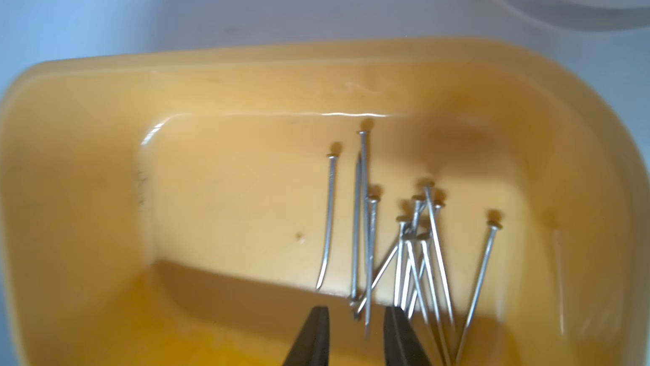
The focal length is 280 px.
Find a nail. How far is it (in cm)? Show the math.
Pixel: (332, 157)
Endpoints: (321, 285), (333, 154)
Size in pixels = √((333 - 321)² + (285 - 154)²) = 132 px
True size ≈ 7.0 cm
Depth = focal length · true size / size in pixels = 280 · 7.0 / 132 = 14.8 cm
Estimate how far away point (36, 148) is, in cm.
13.1
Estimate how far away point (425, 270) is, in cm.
14.3
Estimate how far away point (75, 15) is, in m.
0.187
